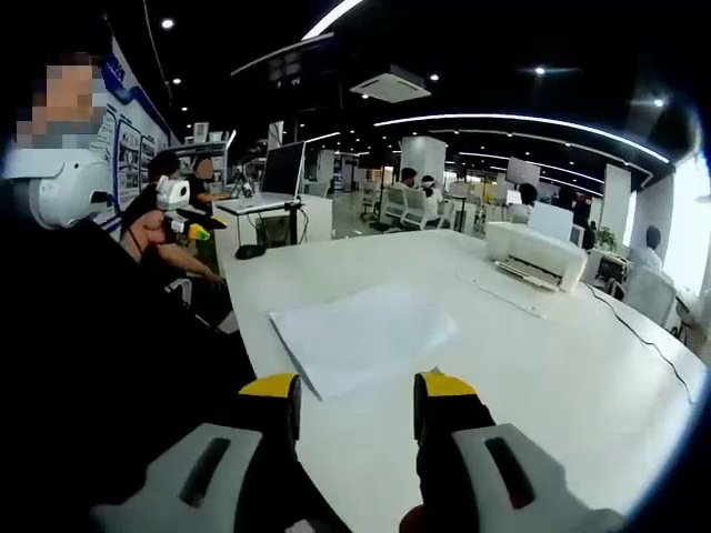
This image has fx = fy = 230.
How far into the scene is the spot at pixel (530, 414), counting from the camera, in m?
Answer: Looks like 0.206 m.
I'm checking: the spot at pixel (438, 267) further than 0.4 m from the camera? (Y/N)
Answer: Y
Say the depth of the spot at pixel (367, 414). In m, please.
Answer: Roughly 0.236 m.
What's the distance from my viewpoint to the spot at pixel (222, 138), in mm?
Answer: 3733 mm, roughly.
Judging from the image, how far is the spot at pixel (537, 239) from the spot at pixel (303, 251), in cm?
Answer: Close to 82.1 cm.
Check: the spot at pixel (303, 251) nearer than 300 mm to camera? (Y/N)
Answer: N
